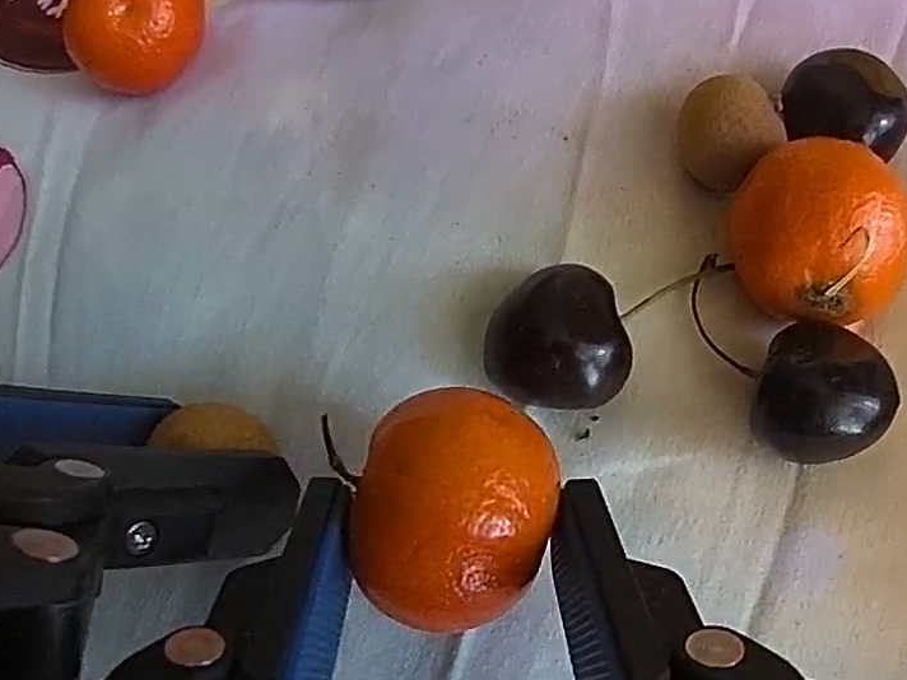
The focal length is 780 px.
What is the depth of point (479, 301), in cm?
16.5
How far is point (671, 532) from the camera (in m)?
0.138
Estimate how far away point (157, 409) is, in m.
0.151
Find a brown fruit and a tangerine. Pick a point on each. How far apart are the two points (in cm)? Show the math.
Brown fruit: at (730, 124), depth ~ 15.4 cm
Tangerine: at (454, 502), depth ~ 10.6 cm
Gap in the image plane ~ 8.7 cm
Depth gap = 15.4 - 10.6 = 4.8 cm
Distance = sqrt(gap in the image plane**2 + depth gap**2) = sqrt(8.7**2 + 4.8**2) = 9.9 cm
